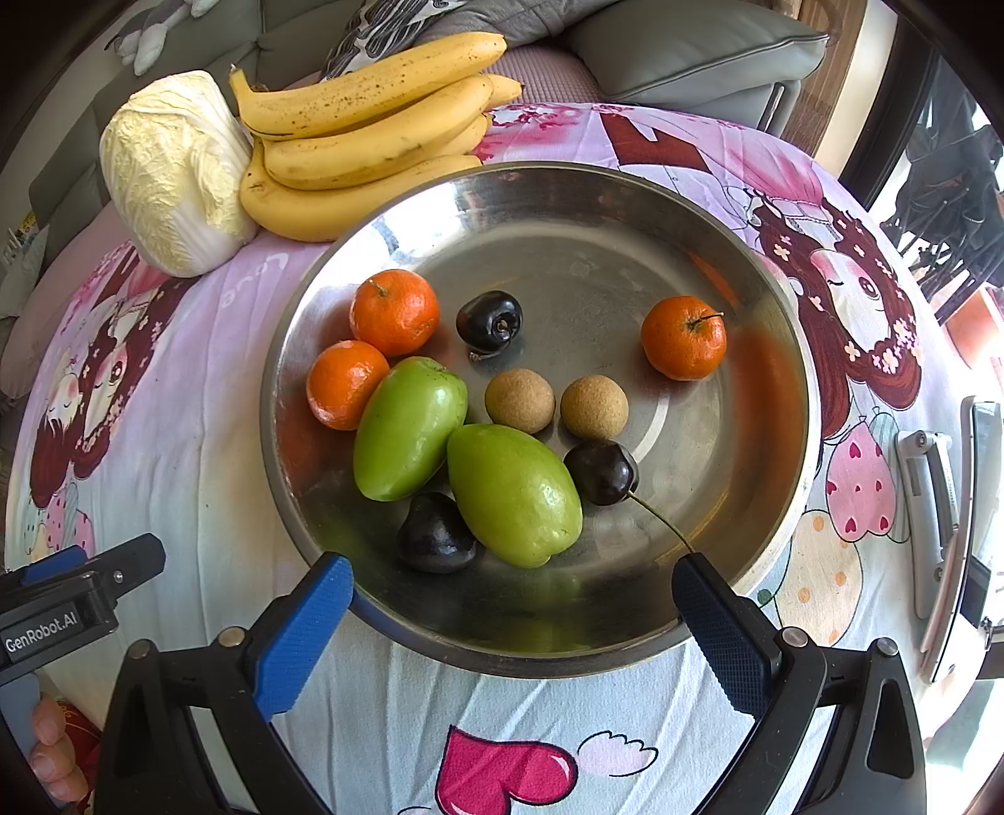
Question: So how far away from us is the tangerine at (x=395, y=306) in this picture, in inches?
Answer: around 5.8 inches

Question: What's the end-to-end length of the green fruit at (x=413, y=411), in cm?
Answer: around 5.5 centimeters

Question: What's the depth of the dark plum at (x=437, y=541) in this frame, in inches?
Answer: around 4.9 inches

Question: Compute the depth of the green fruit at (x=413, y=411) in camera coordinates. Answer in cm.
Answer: around 12.9 centimeters

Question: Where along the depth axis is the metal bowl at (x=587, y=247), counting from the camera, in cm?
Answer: around 18.6 centimeters

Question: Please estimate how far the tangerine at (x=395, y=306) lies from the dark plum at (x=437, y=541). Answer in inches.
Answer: around 3.7 inches

